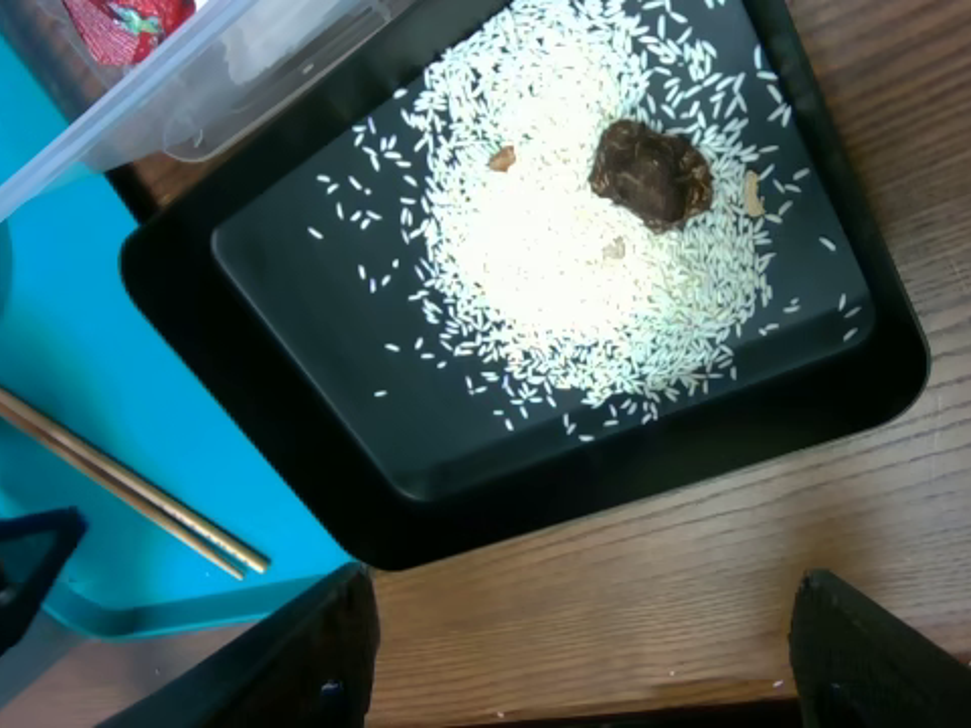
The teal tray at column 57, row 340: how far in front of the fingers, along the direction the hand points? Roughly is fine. Close to 25 centimetres.
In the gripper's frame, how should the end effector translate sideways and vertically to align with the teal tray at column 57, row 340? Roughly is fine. Move the gripper 29 centimetres to the left and 7 centimetres down.
